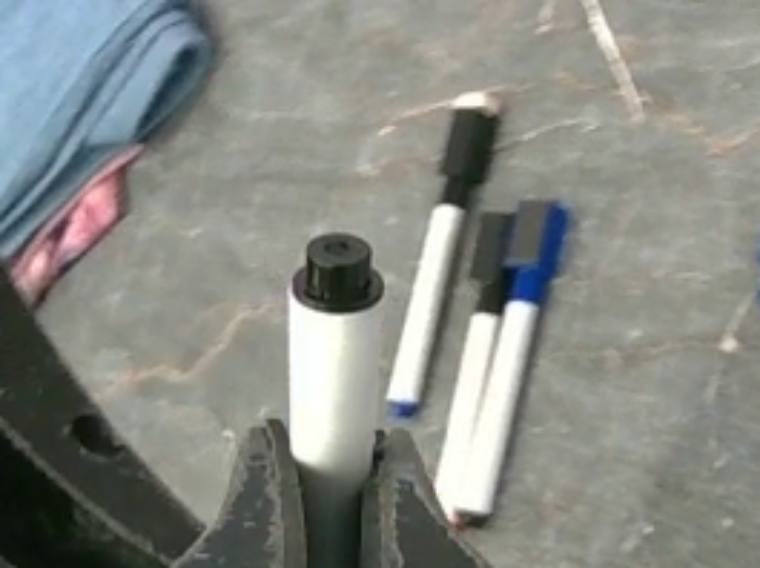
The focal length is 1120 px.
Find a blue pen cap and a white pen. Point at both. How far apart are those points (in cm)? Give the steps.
Blue pen cap: pixel (537, 236), depth ~ 34.5 cm
White pen: pixel (474, 113), depth ~ 37.5 cm
Difference across the image ~ 4.7 cm
Depth difference = 37.5 - 34.5 = 3.0 cm
Straight-line distance = sqrt(difference across the image**2 + depth difference**2) = sqrt(4.7**2 + 3.0**2) = 5.6 cm
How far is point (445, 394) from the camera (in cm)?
36.7
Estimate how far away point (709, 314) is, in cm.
31.6
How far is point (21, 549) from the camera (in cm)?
17.4
